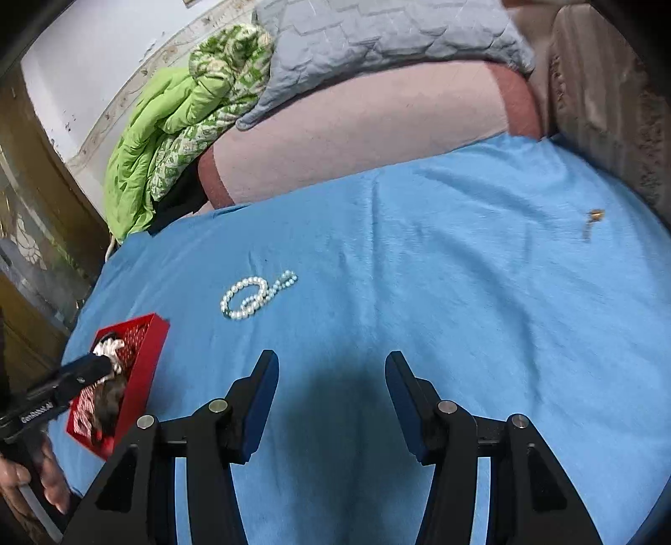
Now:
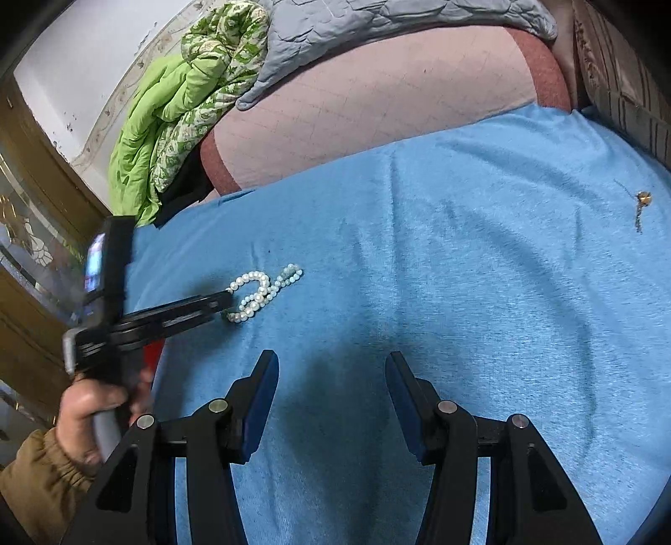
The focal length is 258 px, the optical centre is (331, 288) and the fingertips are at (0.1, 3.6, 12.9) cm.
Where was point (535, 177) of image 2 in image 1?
[494, 201]
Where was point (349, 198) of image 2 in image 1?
[335, 216]
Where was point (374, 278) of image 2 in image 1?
[356, 283]
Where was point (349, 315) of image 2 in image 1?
[336, 315]
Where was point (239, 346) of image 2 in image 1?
[238, 344]
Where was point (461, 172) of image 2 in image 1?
[431, 198]
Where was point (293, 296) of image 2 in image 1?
[288, 298]
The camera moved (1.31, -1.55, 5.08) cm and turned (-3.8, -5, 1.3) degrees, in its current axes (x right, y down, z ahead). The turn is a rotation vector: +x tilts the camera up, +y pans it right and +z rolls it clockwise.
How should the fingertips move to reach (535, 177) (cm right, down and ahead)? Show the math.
Match in image 1: (494, 201)
Lens distortion: too large to triangulate
Depth ≈ 18.2 cm
Right of the camera ≈ 20.8 cm
Down from the camera ≈ -11.4 cm
Offset = (right, down, depth) − fingertips = (20.8, -11.4, 18.2) − (0.1, 3.6, 12.9) = (20.7, -15.0, 5.3) cm
Is that point where the fingertips would close? no
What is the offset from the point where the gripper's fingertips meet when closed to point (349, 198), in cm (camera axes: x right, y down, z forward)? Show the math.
Match in image 1: (335, 216)
Lens distortion: small
With the camera's turn undone = (335, 216) rotated by (3.8, 5, -1.3) degrees = (356, 196)
Parallax in x = 356 − 349 = 7 px, too small to triangulate
Depth ≈ 29.5 cm
Right of the camera ≈ 2.2 cm
Down from the camera ≈ -10.9 cm
Offset = (right, down, depth) − fingertips = (2.2, -10.9, 29.5) − (0.1, 3.6, 12.9) = (2.1, -14.5, 16.6) cm
Is that point where the fingertips would close? no
